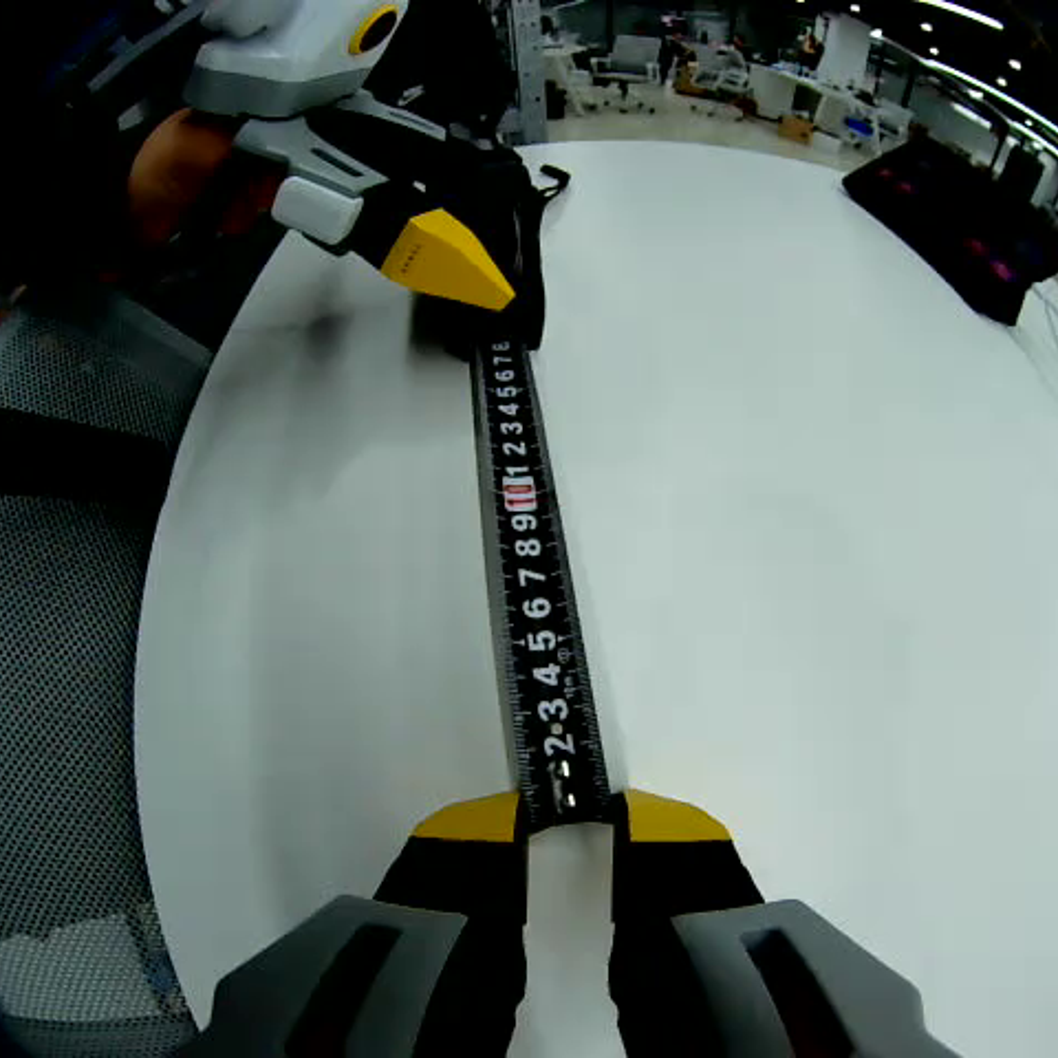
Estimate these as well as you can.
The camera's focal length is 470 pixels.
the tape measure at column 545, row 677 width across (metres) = 0.023
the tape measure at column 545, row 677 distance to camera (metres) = 0.119
